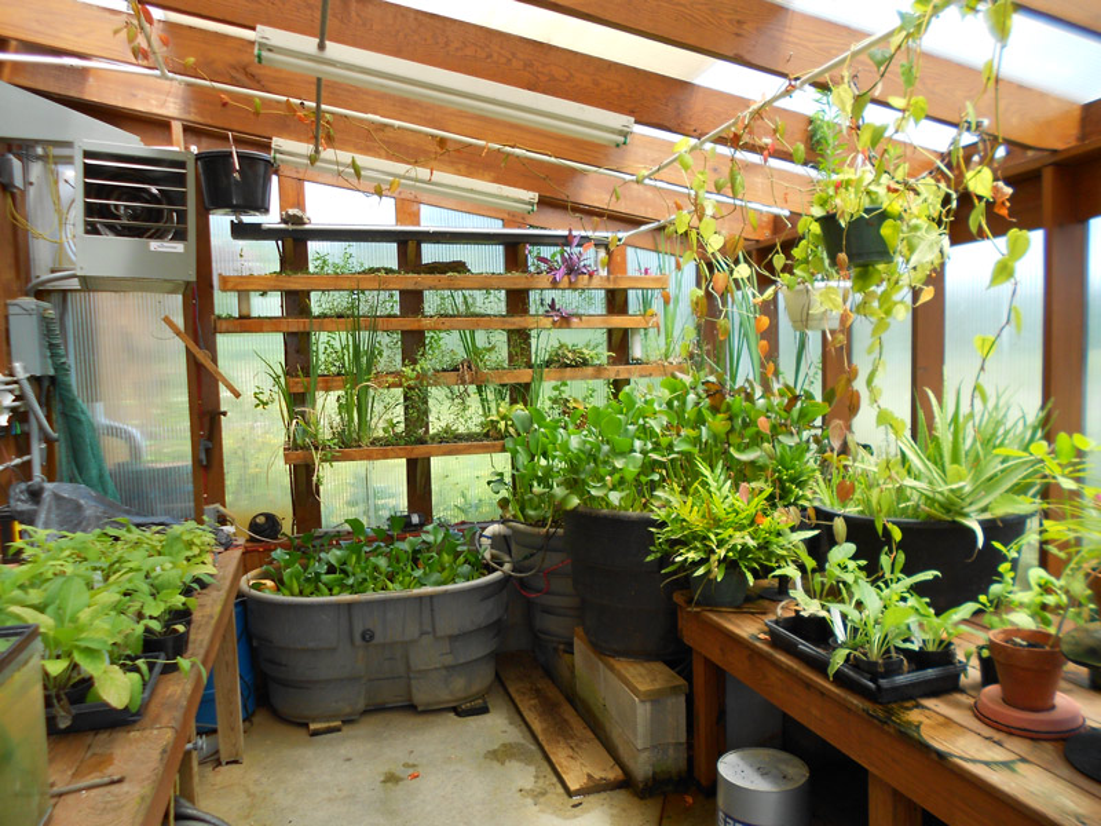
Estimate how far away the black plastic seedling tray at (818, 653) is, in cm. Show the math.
Edges: (770, 639), (959, 688)
Physical size ≈ 37.6 cm
Size in pixels = √((959 - 770)² + (688 - 639)²) = 195 px
Focal length ≈ 750 px
Distance from the camera = focal length · physical size / size in pixels = 750 · 37.6 / 195 = 144.6 cm
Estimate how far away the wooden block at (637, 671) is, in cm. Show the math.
Edges: (573, 644), (687, 692)
Physical size ≈ 36.5 cm
Size in pixels = √((687 - 573)² + (692 - 644)²) = 124 px
Distance from the camera = focal length · physical size / size in pixels = 750 · 36.5 / 124 = 220.8 cm
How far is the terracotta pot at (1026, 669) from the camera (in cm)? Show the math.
Edges: (1027, 629), (1027, 711)
Physical size ≈ 14.0 cm
Size in pixels = 711 - 629 = 82 px
Distance from the camera = focal length · physical size / size in pixels = 750 · 14.0 / 82 = 128.0 cm
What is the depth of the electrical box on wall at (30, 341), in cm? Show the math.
Edges: (28, 297), (32, 376)
Physical size ≈ 29.6 cm
Size in pixels = √((32 - 28)² + (376 - 297)²) = 79 px
Distance from the camera = focal length · physical size / size in pixels = 750 · 29.6 / 79 = 281.0 cm
